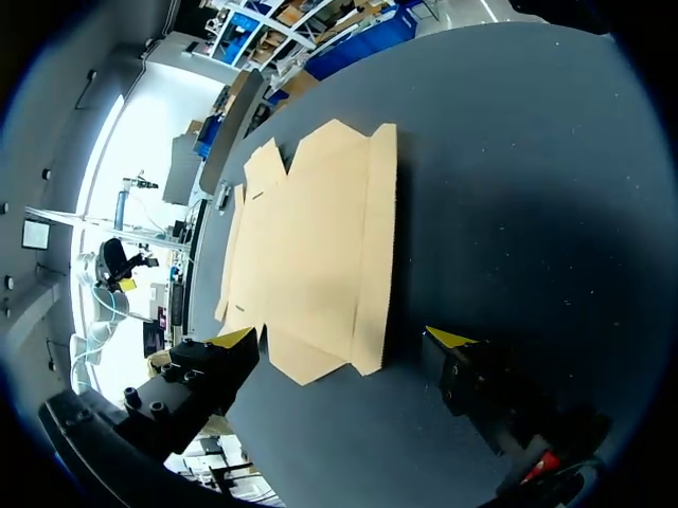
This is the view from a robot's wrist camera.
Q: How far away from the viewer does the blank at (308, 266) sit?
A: 21.2 cm
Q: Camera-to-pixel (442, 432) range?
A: 9.4 cm
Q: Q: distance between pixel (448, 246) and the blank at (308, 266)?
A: 13.1 cm
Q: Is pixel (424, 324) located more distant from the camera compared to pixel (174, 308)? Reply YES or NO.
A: NO
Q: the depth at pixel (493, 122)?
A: 10.5 cm
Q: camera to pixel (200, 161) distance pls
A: 245.8 cm
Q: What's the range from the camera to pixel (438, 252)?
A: 12.7 cm
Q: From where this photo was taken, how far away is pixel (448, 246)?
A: 12.2 cm
